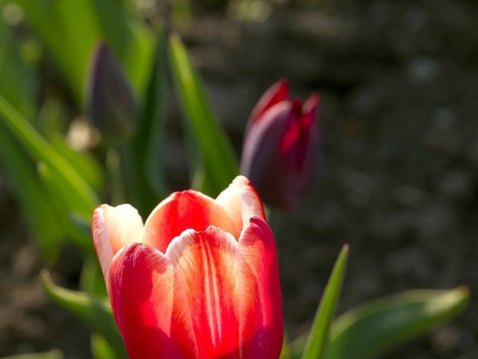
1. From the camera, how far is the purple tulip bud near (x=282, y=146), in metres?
I'd estimate 0.525 m.
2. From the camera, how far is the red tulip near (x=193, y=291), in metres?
I'd estimate 0.376 m.
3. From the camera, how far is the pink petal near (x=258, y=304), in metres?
I'd estimate 0.381 m.
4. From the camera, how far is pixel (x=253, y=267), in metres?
I'd estimate 0.376 m.
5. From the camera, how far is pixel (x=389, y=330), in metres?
I'd estimate 0.583 m.
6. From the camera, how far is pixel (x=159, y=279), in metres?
I'd estimate 0.374 m.
